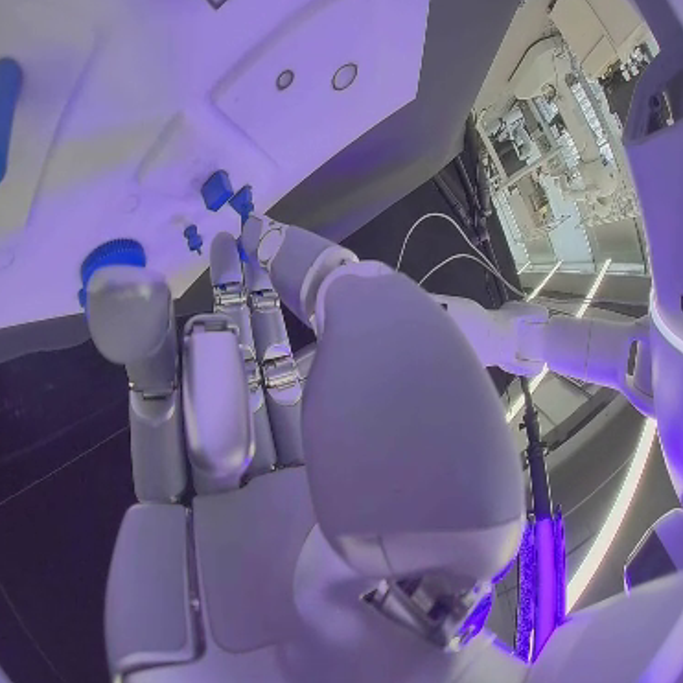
<question>What's the camera's distance to the surface at column 402, row 111 (cm)?</question>
<answer>23.7</answer>
<question>What is the direct line distance between the surface at column 505, row 345 and the surface at column 192, row 137 (cm)?</question>
<answer>47.5</answer>
<question>How far back from the lens is the surface at column 435, row 242 (cm)?</question>
<answer>65.8</answer>
<question>please estimate depth for the surface at column 330, row 100
Use cm.</question>
<answer>16.2</answer>
<question>Distance of the surface at column 531, row 186 from camera < 400 centimeters?</question>
<answer>yes</answer>
<question>What depth would a depth sensor at the camera report for the surface at column 192, row 137 (cm)?</question>
<answer>11.8</answer>
<question>Between the surface at column 505, row 345 and the surface at column 118, row 446, how much farther out is the latter (cm)?</question>
<answer>17.8</answer>
